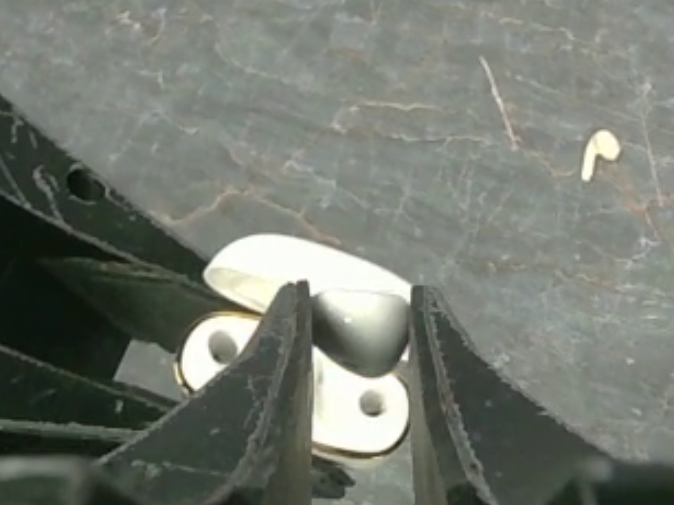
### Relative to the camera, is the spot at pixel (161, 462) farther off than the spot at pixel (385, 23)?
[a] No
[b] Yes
a

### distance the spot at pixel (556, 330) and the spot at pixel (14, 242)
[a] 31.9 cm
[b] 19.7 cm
a

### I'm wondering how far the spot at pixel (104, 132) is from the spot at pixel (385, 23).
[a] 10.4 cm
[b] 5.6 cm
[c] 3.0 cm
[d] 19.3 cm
d

